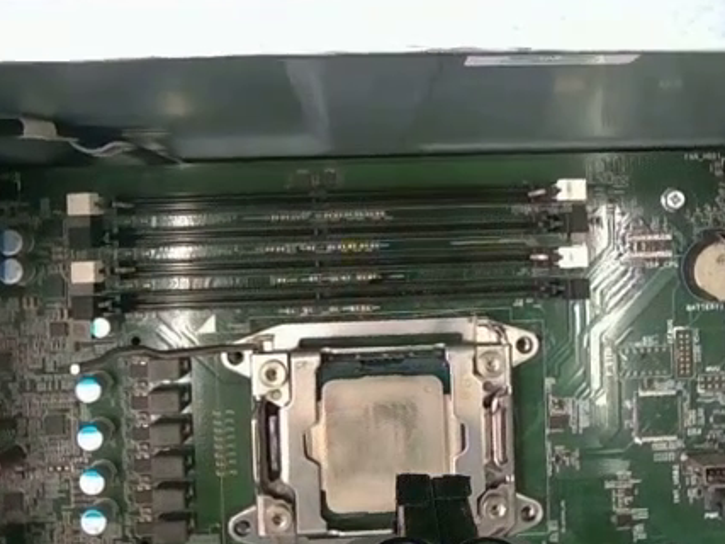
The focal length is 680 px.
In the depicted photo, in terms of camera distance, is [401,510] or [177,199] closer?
[401,510]

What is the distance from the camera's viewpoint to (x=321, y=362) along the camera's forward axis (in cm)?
21.6

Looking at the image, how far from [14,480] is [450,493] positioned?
0.499 feet

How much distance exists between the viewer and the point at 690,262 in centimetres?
21.8

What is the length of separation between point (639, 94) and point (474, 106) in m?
0.036

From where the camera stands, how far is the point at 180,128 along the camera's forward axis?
189 millimetres

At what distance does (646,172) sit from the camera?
0.219m

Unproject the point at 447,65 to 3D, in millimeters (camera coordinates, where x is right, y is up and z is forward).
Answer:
(15, 36, 115)

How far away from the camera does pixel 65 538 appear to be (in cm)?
22.2

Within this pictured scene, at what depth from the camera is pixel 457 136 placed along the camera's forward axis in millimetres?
196

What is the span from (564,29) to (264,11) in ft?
0.104

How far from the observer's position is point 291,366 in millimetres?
214

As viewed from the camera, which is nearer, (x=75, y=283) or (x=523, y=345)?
(x=75, y=283)

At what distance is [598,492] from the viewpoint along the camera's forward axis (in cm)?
22.4

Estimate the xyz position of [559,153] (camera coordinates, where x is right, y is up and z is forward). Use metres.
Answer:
(0.064, 0.038, 0.213)

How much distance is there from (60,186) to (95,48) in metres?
0.163

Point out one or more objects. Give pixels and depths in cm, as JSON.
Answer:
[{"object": "cpu cover", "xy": [281, 444], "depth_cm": 21.6}]

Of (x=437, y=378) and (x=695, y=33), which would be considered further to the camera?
(x=437, y=378)
